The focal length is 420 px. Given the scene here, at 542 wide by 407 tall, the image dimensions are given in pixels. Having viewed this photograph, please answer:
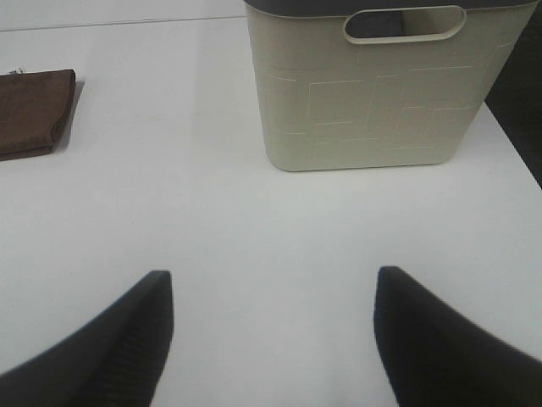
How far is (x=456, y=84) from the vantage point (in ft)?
1.211

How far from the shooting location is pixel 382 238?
41.2 cm

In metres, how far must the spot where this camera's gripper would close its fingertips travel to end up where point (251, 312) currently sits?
0.259

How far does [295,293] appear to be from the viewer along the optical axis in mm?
377

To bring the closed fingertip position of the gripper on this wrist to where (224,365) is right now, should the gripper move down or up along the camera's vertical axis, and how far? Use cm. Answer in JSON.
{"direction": "down", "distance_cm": 11.0}

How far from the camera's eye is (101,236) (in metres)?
0.421

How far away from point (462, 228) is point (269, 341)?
218 millimetres

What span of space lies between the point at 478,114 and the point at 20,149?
1.764 feet

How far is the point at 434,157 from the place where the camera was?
0.455m

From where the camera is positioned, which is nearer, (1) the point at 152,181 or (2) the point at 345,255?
(2) the point at 345,255

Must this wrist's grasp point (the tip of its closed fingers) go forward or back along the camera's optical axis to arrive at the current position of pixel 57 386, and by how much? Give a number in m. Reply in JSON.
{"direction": "back", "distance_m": 0.055}

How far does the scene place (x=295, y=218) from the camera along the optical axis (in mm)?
430

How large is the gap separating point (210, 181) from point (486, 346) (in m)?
0.401

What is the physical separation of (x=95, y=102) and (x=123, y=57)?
0.339ft

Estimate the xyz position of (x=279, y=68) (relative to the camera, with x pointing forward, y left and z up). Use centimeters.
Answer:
(35.2, -0.7, 10.0)

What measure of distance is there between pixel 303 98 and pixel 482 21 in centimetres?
14.8

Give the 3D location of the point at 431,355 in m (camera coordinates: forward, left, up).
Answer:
(0.086, -0.032, -0.034)

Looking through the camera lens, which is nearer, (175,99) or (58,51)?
(175,99)

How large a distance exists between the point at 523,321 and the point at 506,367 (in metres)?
0.343

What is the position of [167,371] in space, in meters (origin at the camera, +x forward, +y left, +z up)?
(0.339, 0.082, -0.145)

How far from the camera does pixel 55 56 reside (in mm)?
624

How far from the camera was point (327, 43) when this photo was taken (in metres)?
0.330

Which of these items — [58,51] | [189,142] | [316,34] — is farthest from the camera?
[58,51]

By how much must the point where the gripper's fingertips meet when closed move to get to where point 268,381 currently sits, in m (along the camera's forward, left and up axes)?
(0.212, 0.002, -0.118)

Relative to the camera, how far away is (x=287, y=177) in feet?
1.524

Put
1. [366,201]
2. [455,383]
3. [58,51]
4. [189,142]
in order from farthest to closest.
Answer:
[58,51]
[189,142]
[366,201]
[455,383]

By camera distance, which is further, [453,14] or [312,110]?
[312,110]
